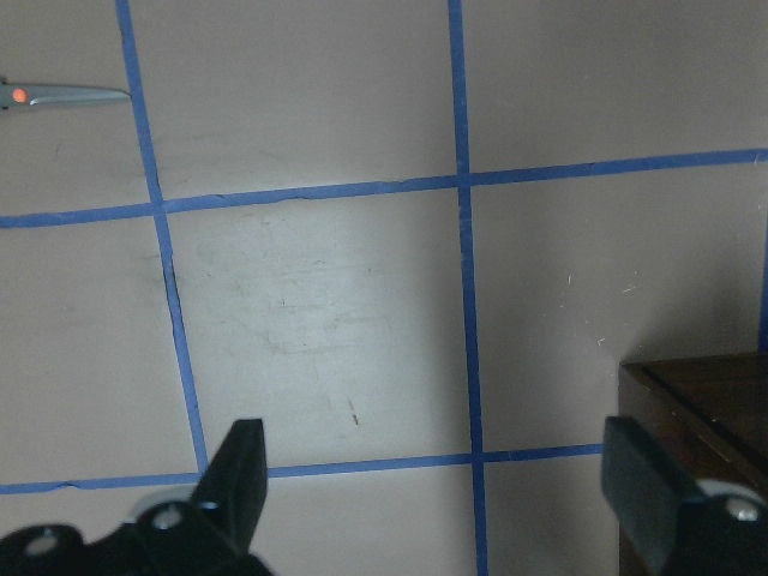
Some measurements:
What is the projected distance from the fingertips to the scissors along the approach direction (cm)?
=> 28.0
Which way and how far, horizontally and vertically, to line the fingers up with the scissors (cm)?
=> left: 29.9, up: 12.4
